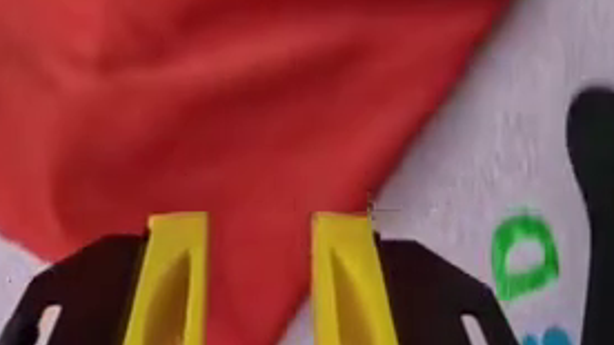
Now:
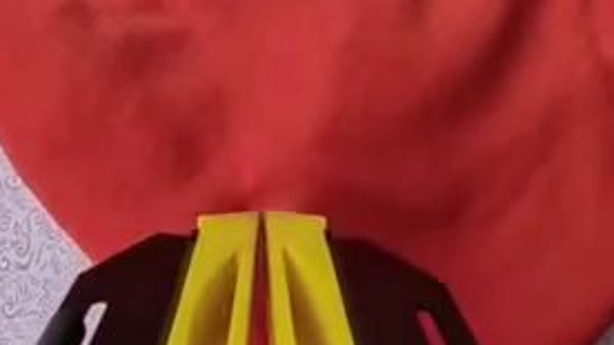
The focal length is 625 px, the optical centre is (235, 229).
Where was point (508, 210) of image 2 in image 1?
[299, 77]
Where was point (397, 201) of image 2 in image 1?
[198, 90]
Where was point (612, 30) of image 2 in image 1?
out of view
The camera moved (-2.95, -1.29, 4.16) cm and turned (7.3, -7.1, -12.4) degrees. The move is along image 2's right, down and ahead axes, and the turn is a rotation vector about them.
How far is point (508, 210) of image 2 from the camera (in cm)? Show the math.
In image 1: (299, 77)
Lens distortion: too large to triangulate
Estimated depth ≈ 20.6 cm
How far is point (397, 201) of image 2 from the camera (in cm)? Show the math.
In image 1: (198, 90)
Lens distortion: small
Without the rotation = (198, 90) rotated by (-7.3, 7.1, 12.4) degrees = (297, 175)
Disparity in x = 297 - 397 = -100 px
Pixels from centre = 297 - 235 = 62 px
Depth = (focal length · move right - pixels from centre · move ahead) / disparity = (625 · (-2.95) - 62 · 4.16) / (-100) = (-1843.75 - 257.92) / (-100) = -2101.67 / (-100) = 21.0 cm
